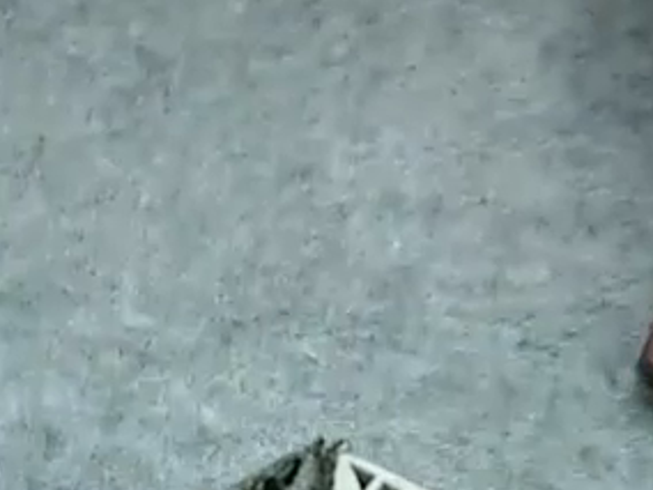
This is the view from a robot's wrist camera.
How far is the surface at (203, 35) from me, looking through this camera (inches)? No need to be exact.
12
Is the surface at (157, 265) less than 4.4 inches out from the lens?
No
Distance between the surface at (35, 104) and the surface at (550, 449) please
Report lengths in inches. No need to be exact.
7
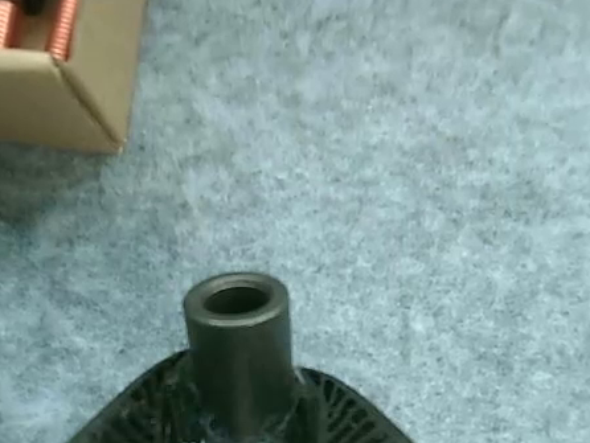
How far is the surface at (31, 68) from me, looking through this camera (inches)? No need to be exact.
5
Is the surface at (472, 80) less than 3 inches out from the lens?
No
Distance between the surface at (115, 9) and the smooth black tubular sleeve at (236, 336) please
Report lengths in inches. No need to be exact.
4
